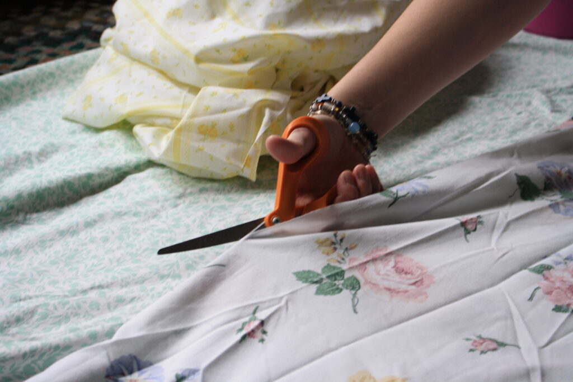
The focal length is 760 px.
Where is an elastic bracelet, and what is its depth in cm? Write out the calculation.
Position in the image: (347, 122)
Edges: (318, 97), (376, 148)
Span in the image = sqrt((376 - 318)**2 + (148 - 97)**2) = 77 px
Physical span ~ 7.1 cm
Distance from the camera = focal length * physical span / span in the image = 760 * 7.1 / 77 = 70.1 cm
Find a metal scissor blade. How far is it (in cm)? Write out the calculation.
Position in the image: (214, 238)
Edges: (158, 254), (263, 221)
Span in the image = sqrt((263 - 158)**2 + (254 - 221)**2) = 110 px
Physical span ~ 9.0 cm
Distance from the camera = focal length * physical span / span in the image = 760 * 9.0 / 110 = 62.2 cm
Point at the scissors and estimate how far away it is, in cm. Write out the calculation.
Position in the image: (281, 197)
Edges: (159, 254), (327, 147)
Span in the image = sqrt((327 - 159)**2 + (254 - 147)**2) = 199 px
Physical span ~ 16.5 cm
Distance from the camera = focal length * physical span / span in the image = 760 * 16.5 / 199 = 63.0 cm
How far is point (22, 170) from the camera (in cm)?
74.2
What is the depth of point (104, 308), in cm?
59.1
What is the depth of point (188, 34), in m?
0.768
